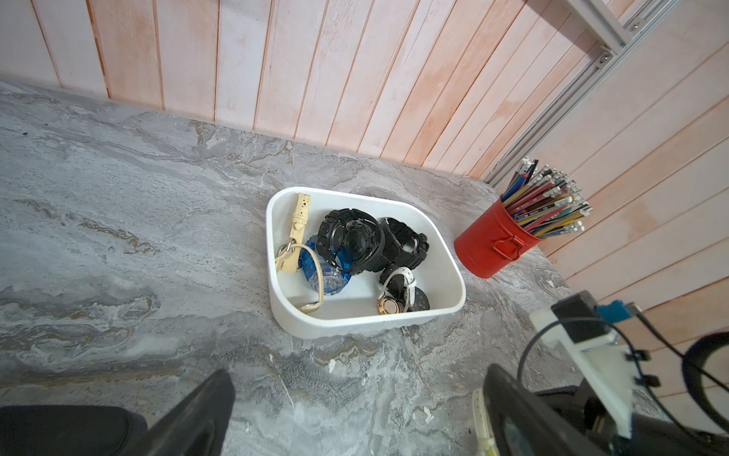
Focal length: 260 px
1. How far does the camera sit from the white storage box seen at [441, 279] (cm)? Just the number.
34.9
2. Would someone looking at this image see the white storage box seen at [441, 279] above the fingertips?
yes
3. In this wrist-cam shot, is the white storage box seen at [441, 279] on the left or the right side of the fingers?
right
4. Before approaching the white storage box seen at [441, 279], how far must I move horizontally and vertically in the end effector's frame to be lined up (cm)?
11.4 right / 12.3 down
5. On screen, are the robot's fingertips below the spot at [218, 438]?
no
